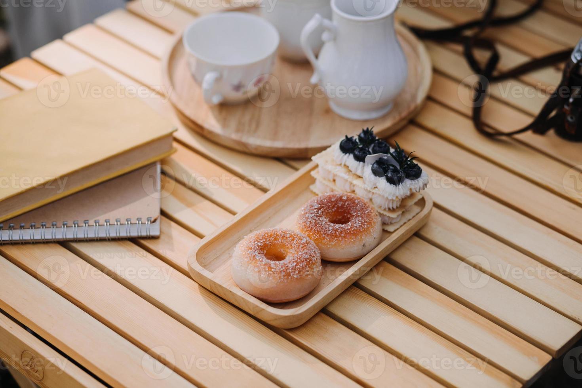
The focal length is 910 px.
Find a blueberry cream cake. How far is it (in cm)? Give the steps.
Pixel: (373, 175)
Opposite edges: (320, 152), (421, 198)
Span in the image = √((421 - 320)² + (198 - 152)²) = 111 px
Physical span ≈ 9.7 cm
Depth = focal length · physical span / span in the image = 910 · 9.7 / 111 = 79.5 cm
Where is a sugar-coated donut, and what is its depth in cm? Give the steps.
Pixel: (276, 265)
Opposite edges: (231, 262), (321, 268)
Span in the image = √((321 - 231)² + (268 - 262)²) = 90 px
Physical span ≈ 7.3 cm
Depth = focal length · physical span / span in the image = 910 · 7.3 / 90 = 73.8 cm
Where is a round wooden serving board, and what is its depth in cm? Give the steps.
Pixel: (290, 106)
Opposite edges: (181, 113), (425, 97)
Span in the image = √((425 - 181)² + (113 - 97)²) = 245 px
Physical span ≈ 25.0 cm
Depth = focal length · physical span / span in the image = 910 · 25.0 / 245 = 92.9 cm
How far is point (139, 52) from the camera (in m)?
1.023
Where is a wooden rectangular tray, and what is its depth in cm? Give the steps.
Pixel: (284, 216)
Opposite edges: (189, 269), (425, 221)
Span in the image = √((425 - 189)² + (269 - 221)²) = 241 px
Physical span ≈ 20.7 cm
Depth = focal length · physical span / span in the image = 910 · 20.7 / 241 = 78.2 cm
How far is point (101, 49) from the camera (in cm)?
102.2
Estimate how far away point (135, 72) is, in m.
0.992
